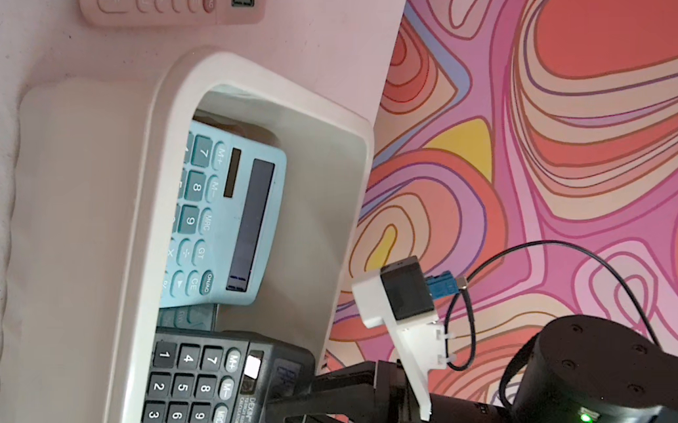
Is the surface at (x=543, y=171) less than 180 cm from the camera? Yes.
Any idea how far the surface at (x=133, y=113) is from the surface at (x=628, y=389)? 270 mm.
